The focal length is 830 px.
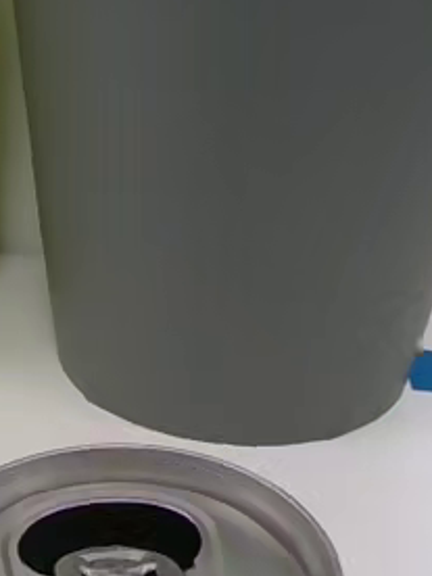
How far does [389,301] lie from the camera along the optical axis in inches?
11.76

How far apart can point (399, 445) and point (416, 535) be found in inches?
2.04

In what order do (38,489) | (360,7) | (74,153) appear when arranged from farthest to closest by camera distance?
(74,153), (360,7), (38,489)

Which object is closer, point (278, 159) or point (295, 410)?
point (278, 159)

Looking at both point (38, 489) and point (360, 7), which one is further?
point (360, 7)

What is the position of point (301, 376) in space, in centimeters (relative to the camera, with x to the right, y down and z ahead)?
(3.0, 3.2, 29.7)

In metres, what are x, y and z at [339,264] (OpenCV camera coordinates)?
(0.040, -0.007, 0.279)

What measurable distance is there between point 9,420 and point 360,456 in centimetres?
13.2

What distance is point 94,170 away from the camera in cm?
27.3

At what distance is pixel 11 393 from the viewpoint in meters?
0.325

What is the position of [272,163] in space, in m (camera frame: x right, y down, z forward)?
(0.016, -0.037, 0.256)

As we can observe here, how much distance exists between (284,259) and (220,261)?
0.021 meters

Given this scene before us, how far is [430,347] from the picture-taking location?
391 millimetres

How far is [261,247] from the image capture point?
270mm

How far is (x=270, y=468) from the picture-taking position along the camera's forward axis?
293 millimetres

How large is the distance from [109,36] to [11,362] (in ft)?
0.519

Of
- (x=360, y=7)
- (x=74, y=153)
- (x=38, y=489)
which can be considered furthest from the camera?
(x=74, y=153)

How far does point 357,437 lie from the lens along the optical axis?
317mm

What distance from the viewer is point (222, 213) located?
0.265 meters

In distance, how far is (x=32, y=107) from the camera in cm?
29.1

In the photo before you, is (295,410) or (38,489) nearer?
(38,489)

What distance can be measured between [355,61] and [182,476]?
0.155 meters

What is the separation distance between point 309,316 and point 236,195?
52 mm
